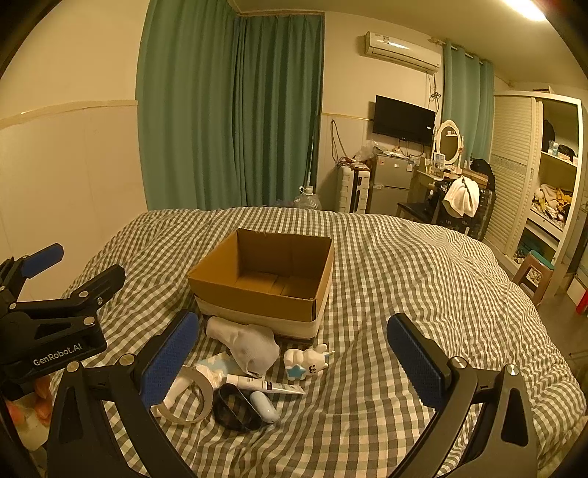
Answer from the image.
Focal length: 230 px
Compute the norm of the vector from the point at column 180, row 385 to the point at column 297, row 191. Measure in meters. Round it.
approximately 2.28 m

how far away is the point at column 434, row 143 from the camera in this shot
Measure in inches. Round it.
approximately 77 in

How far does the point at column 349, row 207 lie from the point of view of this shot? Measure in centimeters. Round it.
approximately 203 cm

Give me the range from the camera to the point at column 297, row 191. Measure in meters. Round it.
approximately 2.37 m

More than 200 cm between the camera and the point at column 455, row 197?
nope

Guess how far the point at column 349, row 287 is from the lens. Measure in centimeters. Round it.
approximately 46 cm

